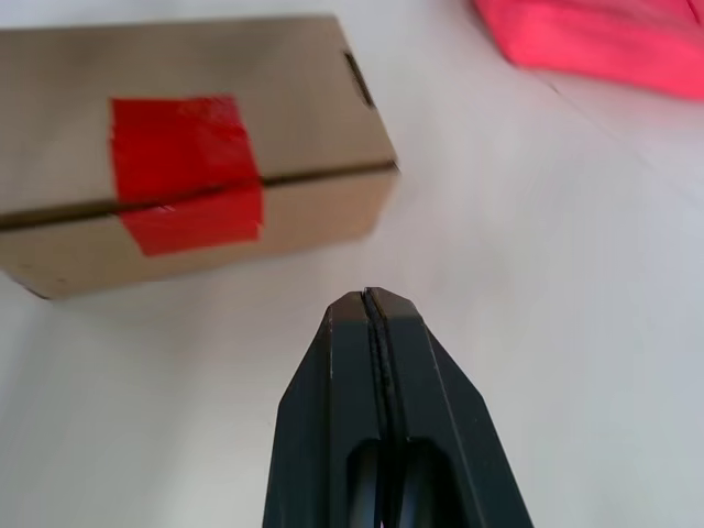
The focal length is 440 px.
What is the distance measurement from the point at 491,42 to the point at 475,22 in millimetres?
21

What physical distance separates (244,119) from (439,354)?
0.122m

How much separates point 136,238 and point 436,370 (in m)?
0.121

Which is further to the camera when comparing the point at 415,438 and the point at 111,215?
the point at 111,215

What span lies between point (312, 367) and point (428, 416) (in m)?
0.019

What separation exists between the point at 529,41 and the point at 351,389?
0.308m

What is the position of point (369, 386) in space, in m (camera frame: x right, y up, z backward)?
(0.003, -0.018, -0.062)

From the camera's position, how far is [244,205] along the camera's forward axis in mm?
151

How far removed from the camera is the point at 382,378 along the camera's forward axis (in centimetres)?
6.4

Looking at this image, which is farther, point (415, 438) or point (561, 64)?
point (561, 64)

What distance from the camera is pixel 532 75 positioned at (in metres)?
0.301

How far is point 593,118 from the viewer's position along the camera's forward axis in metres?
0.292

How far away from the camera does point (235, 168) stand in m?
0.146

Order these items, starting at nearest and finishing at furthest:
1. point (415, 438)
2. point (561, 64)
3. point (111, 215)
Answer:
point (415, 438), point (111, 215), point (561, 64)

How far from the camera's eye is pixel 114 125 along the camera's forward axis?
0.472ft

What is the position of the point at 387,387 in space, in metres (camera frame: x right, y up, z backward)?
(0.006, -0.018, -0.062)

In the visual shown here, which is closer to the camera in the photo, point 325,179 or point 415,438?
point 415,438

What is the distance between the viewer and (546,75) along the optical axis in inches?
11.96

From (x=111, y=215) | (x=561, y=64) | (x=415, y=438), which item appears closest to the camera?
(x=415, y=438)

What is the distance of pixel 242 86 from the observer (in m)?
0.165

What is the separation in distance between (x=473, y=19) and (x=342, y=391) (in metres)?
0.339

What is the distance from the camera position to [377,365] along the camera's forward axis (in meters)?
0.066

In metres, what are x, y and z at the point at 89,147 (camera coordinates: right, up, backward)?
(-0.082, 0.037, -0.138)
